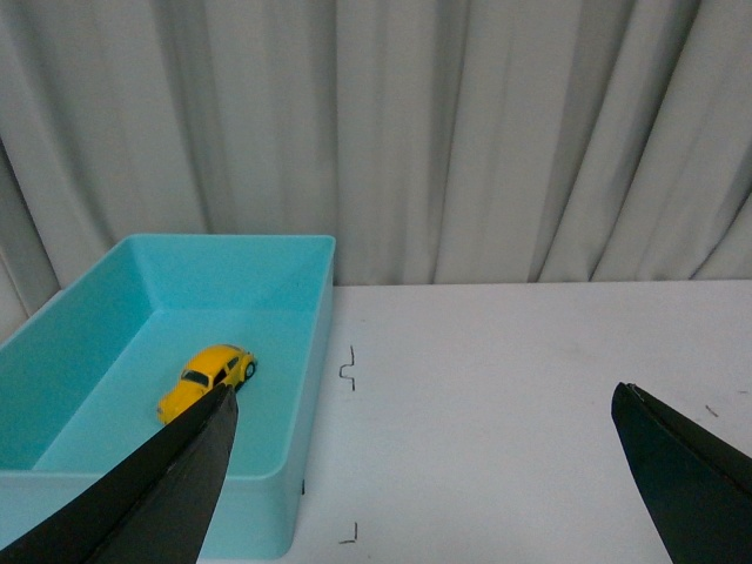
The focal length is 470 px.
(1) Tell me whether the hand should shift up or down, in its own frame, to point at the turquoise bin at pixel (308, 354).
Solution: down
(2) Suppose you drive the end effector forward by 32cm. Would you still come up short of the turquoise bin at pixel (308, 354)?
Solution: no
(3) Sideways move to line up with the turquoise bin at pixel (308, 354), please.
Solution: 5.8cm left
